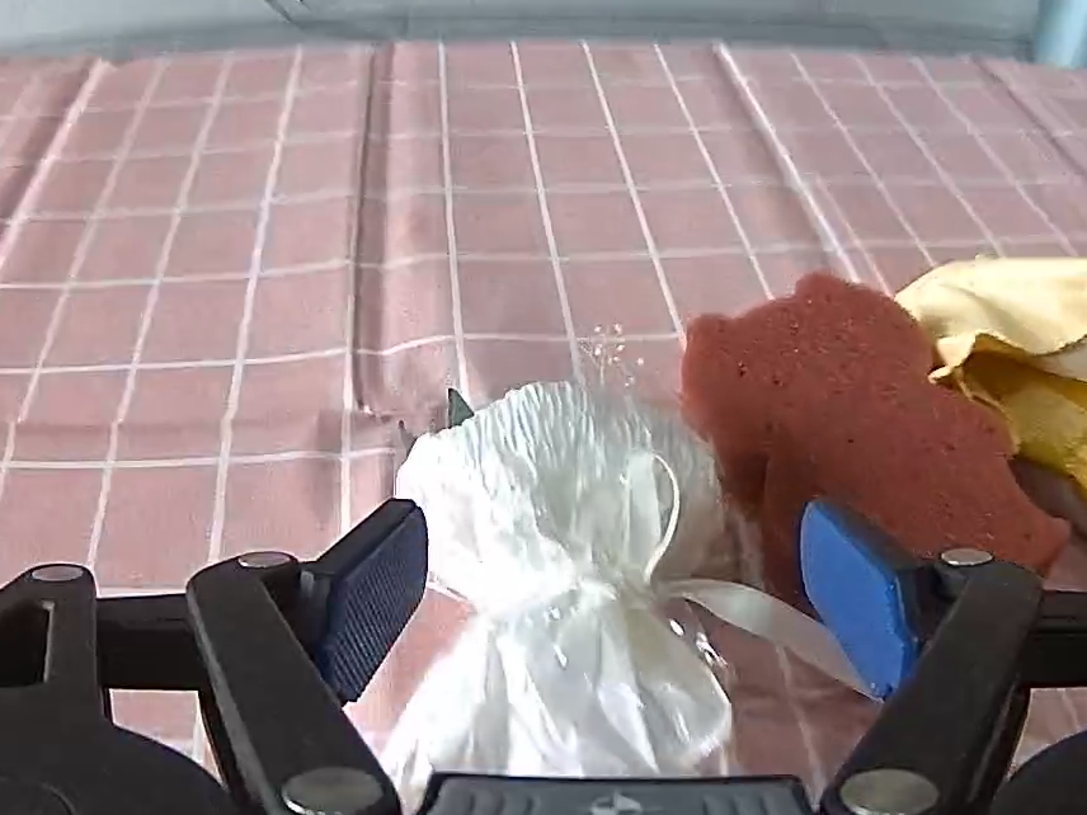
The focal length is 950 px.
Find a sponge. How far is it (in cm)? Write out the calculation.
Pixel: (810, 397)
Opposite edges: (741, 507), (966, 398)
Span in the image = √((966 - 741)² + (507 - 398)²) = 250 px
Actual span ≈ 6.4 cm
Distance from the camera = focal length × actual span / span in the image = 950 × 6.4 / 250 = 24.3 cm
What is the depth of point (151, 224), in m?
0.354
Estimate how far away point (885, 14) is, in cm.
156.8
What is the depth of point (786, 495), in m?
0.223
